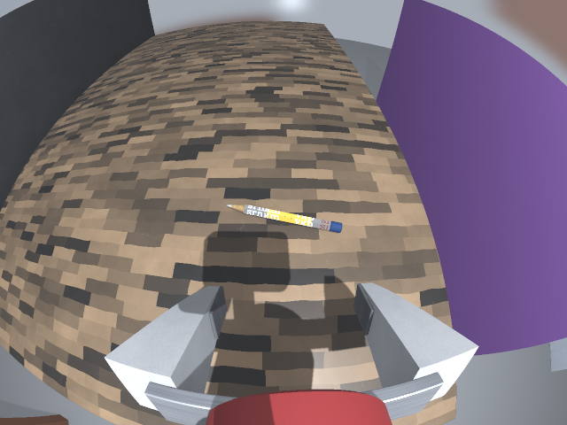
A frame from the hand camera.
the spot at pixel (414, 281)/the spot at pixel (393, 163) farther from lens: The spot at pixel (393, 163).
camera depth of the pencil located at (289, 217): 21.8 cm.
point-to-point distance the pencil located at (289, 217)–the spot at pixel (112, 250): 19.6 cm.
